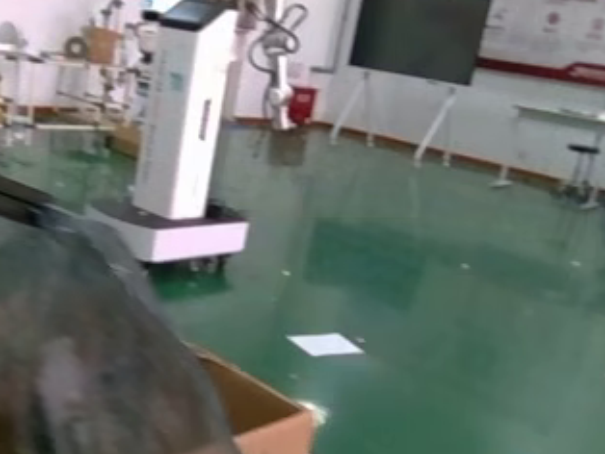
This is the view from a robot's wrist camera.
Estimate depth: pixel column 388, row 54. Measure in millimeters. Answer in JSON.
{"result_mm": 7068}
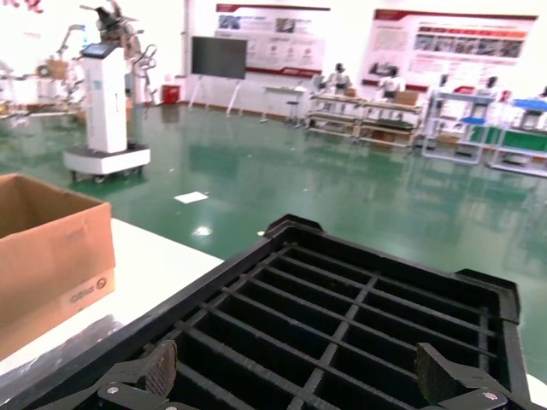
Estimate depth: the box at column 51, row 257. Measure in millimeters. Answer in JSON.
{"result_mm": 457}
